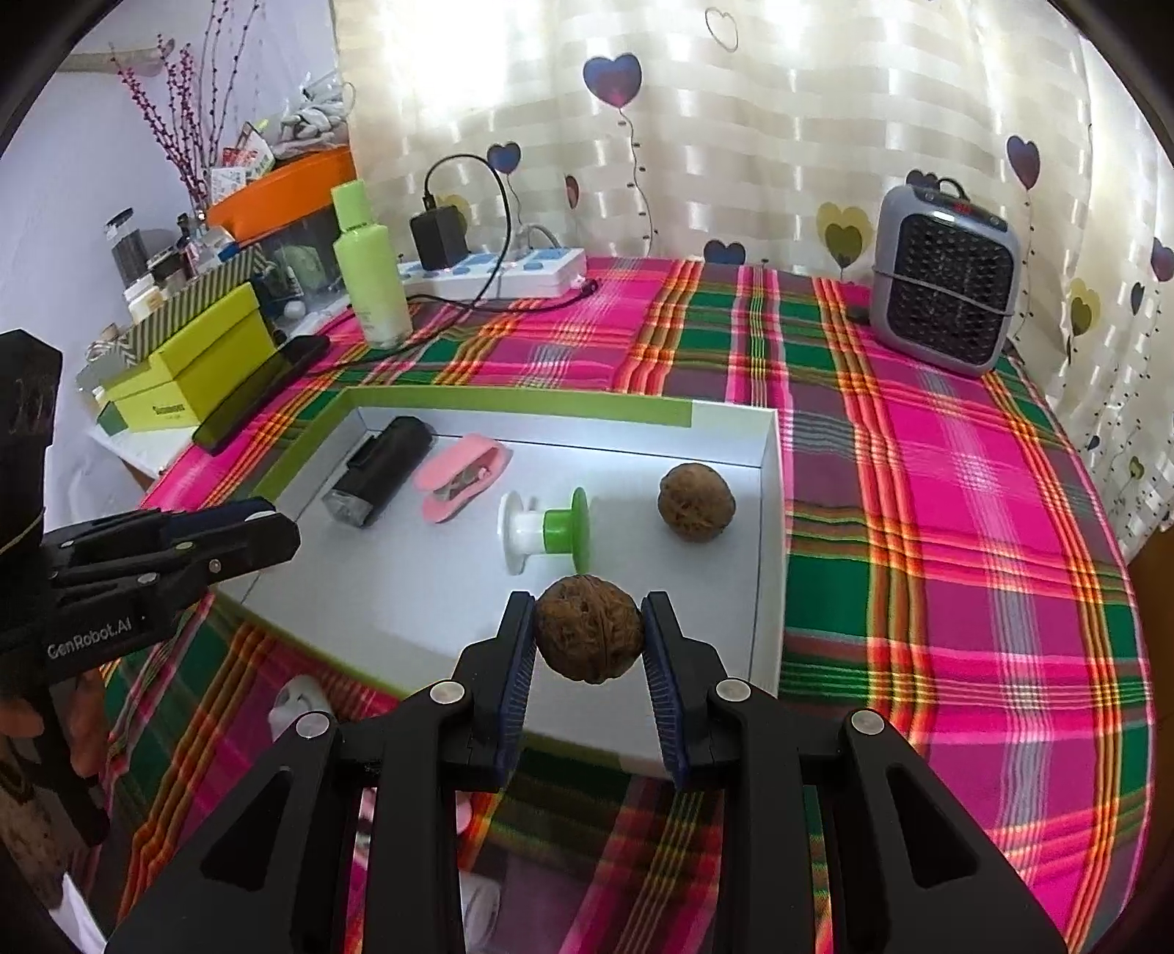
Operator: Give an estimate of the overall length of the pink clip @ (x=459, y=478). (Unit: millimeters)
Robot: 47 mm
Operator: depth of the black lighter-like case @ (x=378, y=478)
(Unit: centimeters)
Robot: 21 cm
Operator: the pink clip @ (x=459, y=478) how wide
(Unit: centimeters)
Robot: 3 cm
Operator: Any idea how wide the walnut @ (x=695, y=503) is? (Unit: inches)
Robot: 1 in
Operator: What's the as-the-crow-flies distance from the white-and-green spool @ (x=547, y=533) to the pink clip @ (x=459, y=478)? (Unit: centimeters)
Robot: 6 cm
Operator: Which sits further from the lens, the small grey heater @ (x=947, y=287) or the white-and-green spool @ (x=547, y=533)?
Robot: the small grey heater
